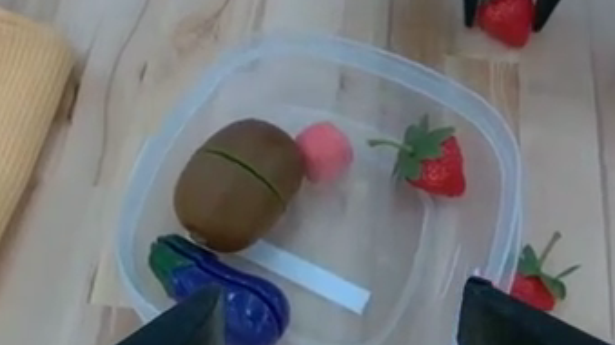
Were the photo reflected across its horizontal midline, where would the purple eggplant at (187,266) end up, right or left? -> left
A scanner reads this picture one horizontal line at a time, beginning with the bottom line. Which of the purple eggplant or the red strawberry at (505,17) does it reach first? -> the purple eggplant
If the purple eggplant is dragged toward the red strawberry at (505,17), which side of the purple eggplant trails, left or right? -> left
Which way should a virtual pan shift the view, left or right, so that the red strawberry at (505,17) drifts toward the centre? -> right
